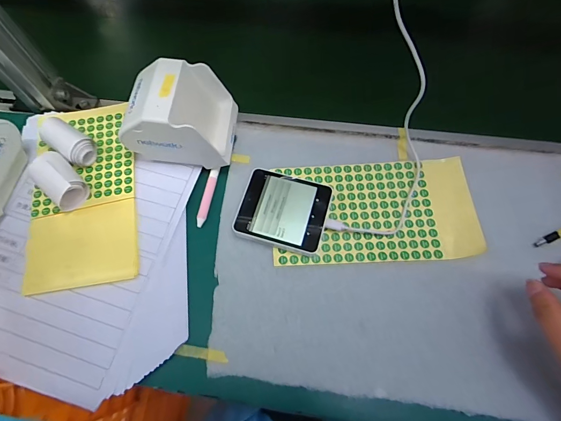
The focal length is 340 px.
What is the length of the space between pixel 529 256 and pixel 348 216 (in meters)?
0.189

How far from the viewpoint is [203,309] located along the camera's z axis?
0.353 metres

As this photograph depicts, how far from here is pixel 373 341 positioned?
0.344 metres

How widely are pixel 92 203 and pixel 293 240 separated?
0.241 m

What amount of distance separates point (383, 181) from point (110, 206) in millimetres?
325

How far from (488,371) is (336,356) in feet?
0.472

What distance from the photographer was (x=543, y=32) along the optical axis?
0.578 m

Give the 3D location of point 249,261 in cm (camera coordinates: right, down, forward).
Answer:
(-3.6, 5.7, 37.2)

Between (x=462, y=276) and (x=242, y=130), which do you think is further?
(x=242, y=130)

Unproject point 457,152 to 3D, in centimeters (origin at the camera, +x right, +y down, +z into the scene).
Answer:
(21.2, -7.0, 42.3)

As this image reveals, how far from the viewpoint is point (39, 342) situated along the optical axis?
33.3cm

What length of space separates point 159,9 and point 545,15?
2.411 feet

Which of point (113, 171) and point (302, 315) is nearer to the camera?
point (302, 315)

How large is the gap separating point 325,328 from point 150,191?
0.251 m

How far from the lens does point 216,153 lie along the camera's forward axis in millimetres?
375

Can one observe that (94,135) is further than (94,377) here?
Yes

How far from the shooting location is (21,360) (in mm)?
324

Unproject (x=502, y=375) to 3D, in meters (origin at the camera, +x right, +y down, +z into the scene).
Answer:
(0.208, 0.156, 0.333)

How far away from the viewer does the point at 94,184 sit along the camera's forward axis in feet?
1.295

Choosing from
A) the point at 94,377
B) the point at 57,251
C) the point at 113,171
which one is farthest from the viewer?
the point at 113,171

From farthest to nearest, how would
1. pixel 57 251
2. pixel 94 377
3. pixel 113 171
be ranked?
pixel 113 171
pixel 57 251
pixel 94 377

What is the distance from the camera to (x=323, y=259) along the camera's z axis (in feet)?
1.224

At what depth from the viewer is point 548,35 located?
22.46 inches
